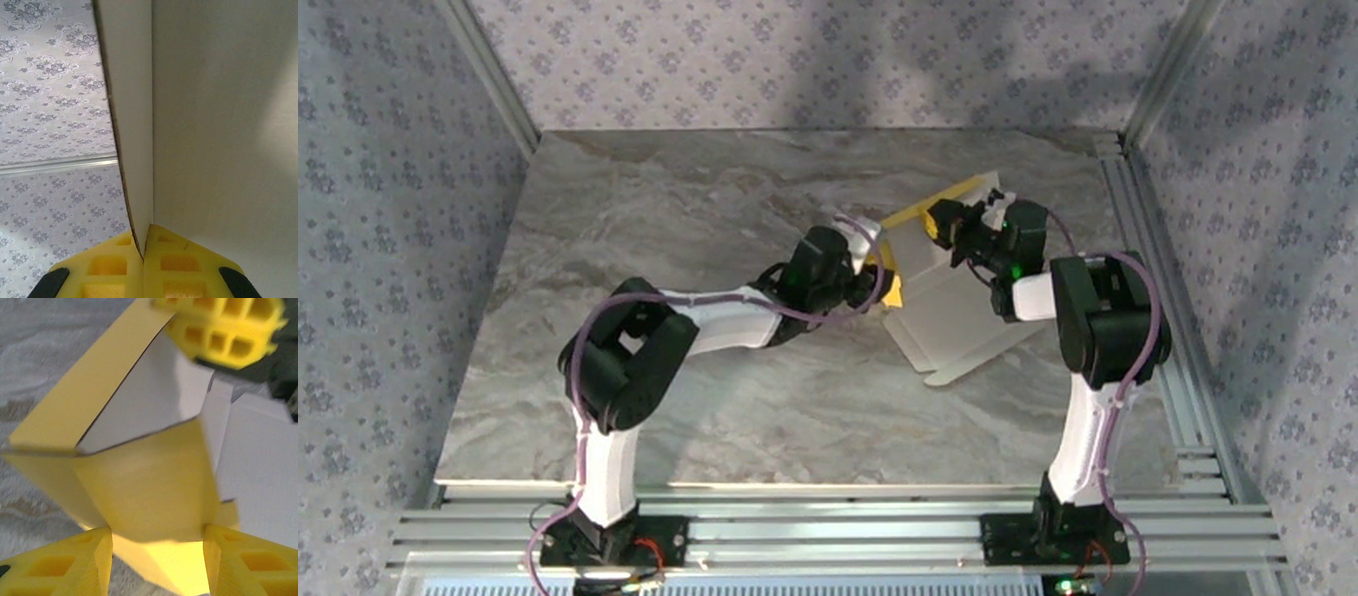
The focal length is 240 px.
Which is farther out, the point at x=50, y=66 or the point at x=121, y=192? The point at x=121, y=192.
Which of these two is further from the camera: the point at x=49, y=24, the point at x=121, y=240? Farther: the point at x=49, y=24
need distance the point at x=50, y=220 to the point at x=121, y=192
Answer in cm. 26.1 centimeters
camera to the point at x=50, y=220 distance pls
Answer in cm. 80.6 centimeters.
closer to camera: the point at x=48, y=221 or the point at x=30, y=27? the point at x=30, y=27
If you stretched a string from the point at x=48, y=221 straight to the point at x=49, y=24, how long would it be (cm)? I get 66.1 centimeters.
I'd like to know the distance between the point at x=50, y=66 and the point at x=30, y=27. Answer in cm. Roughly 8.2 centimeters.
